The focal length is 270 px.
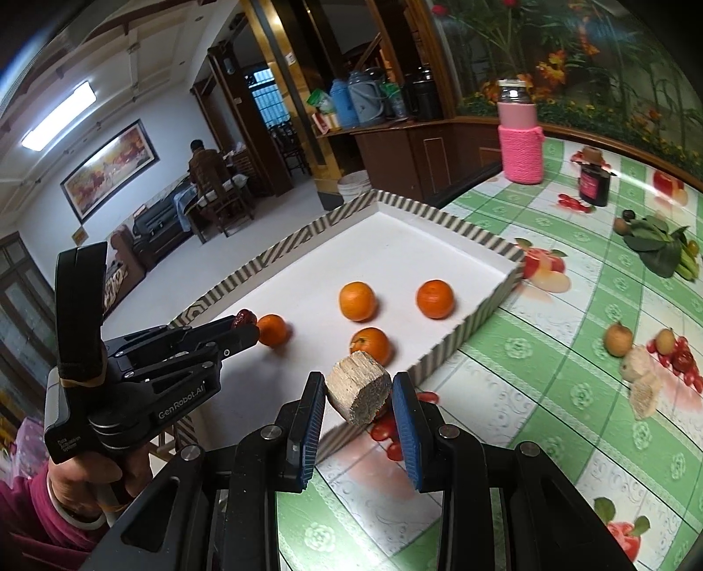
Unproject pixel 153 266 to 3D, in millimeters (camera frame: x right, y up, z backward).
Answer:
(-3176, 727, -3409)

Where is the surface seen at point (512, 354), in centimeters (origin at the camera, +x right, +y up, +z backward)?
(12.4, -3.2, -18.4)

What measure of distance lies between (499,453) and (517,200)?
39.8 cm

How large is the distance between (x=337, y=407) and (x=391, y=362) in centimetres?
10.6

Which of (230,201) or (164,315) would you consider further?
(230,201)

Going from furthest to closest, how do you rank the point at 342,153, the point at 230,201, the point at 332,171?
the point at 230,201 > the point at 332,171 > the point at 342,153

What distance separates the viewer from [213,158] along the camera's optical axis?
93.76 inches

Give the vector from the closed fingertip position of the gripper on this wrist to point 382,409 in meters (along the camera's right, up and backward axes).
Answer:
(0.019, -0.031, -0.052)

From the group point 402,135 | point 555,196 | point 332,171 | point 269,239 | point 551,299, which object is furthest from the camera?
point 269,239

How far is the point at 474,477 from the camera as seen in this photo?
55 millimetres

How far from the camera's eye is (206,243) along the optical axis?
9.864 feet

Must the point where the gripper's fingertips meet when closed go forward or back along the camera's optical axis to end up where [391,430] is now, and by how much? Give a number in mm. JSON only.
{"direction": "forward", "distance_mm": 46}

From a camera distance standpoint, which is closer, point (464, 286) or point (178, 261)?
point (464, 286)

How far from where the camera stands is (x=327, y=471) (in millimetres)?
165

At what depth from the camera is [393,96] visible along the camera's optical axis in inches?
46.13

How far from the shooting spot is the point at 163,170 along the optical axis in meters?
3.29

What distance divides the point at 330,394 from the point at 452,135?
1487 mm

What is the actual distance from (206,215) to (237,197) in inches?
18.31

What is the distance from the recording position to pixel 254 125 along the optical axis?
2.74m

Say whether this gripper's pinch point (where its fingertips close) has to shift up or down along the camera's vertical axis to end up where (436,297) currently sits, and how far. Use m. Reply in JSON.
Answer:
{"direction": "up", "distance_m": 0.049}

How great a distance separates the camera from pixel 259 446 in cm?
7.0

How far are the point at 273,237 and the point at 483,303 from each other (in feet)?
8.01

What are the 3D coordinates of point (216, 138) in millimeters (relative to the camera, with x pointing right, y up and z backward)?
(-2358, 3002, -3529)

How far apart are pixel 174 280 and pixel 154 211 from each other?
6.471 feet

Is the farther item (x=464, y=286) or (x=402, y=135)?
(x=402, y=135)

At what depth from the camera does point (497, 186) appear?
375 mm

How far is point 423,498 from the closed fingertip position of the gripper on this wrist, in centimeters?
8.9
